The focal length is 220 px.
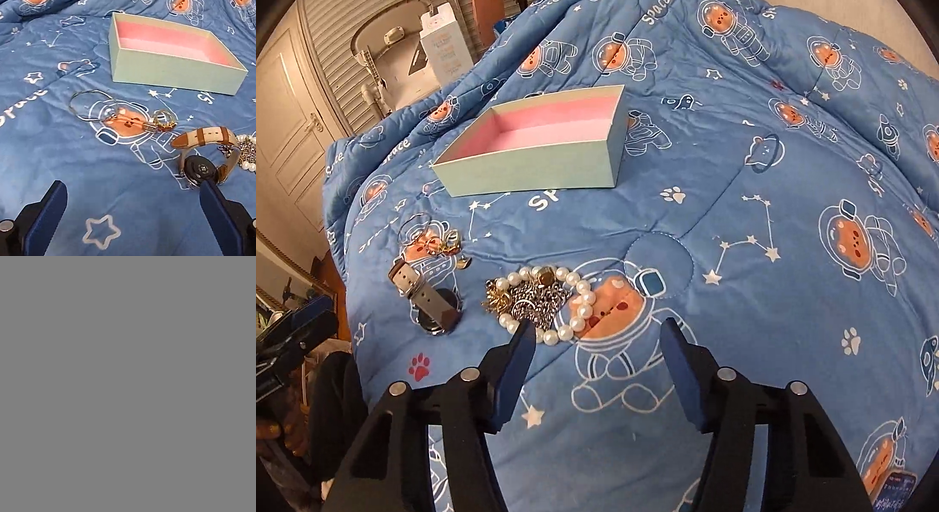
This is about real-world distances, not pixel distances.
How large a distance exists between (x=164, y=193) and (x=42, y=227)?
0.113 metres

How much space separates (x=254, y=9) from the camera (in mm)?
463

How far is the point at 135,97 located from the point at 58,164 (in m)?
0.129

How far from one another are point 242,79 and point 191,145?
19.6 cm

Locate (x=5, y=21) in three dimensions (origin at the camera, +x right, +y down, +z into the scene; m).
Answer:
(-0.213, -0.182, 0.298)

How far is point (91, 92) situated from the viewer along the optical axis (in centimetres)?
24.4

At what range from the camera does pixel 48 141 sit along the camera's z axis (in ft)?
0.591

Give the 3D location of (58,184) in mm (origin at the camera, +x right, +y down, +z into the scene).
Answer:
(-35, 29, 104)

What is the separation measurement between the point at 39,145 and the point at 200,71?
0.725 ft

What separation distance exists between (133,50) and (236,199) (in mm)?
197

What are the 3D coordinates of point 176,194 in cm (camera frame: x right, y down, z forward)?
(4.0, 5.5, 17.1)

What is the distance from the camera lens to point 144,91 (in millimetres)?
272

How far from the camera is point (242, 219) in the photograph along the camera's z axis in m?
0.074

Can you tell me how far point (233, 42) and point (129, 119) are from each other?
1.415ft

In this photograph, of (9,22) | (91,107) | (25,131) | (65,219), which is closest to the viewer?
(65,219)

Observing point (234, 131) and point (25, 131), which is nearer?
point (25, 131)

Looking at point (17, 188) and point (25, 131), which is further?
point (25, 131)

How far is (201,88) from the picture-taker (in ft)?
0.980

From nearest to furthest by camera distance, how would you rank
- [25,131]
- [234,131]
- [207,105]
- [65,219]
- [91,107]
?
1. [65,219]
2. [25,131]
3. [91,107]
4. [234,131]
5. [207,105]

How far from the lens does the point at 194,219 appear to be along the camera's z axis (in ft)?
0.512

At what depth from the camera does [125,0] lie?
420 mm

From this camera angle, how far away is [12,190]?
0.474 feet

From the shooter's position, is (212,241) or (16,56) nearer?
(212,241)
